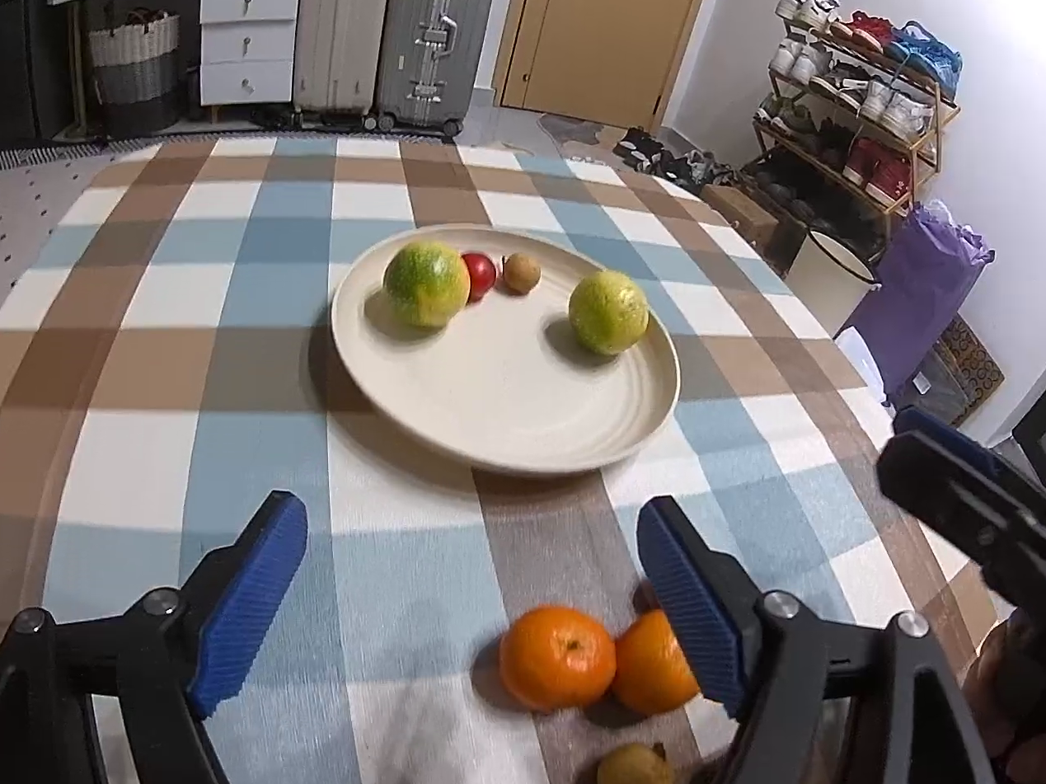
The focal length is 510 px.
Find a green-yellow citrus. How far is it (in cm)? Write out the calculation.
Location: (427, 282)
Endpoints: (404, 244), (450, 318)
Span in the image = √((450 - 404)² + (318 - 244)²) = 87 px
True span ≈ 4.8 cm
Depth = focal length · true span / span in the image = 510 · 4.8 / 87 = 28.1 cm
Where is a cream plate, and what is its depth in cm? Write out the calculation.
Location: (527, 427)
Endpoints: (338, 284), (667, 417)
Span in the image = √((667 - 338)² + (417 - 284)²) = 355 px
True span ≈ 19.6 cm
Depth = focal length · true span / span in the image = 510 · 19.6 / 355 = 28.2 cm
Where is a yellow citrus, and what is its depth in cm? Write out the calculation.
Location: (607, 311)
Endpoints: (579, 281), (634, 345)
Span in the image = √((634 - 579)² + (345 - 281)²) = 84 px
True span ≈ 4.9 cm
Depth = focal length · true span / span in the image = 510 · 4.9 / 84 = 29.8 cm
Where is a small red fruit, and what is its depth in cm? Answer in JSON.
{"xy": [480, 273], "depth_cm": 31.1}
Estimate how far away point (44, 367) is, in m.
0.216
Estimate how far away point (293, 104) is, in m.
1.654
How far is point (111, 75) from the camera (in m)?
1.308
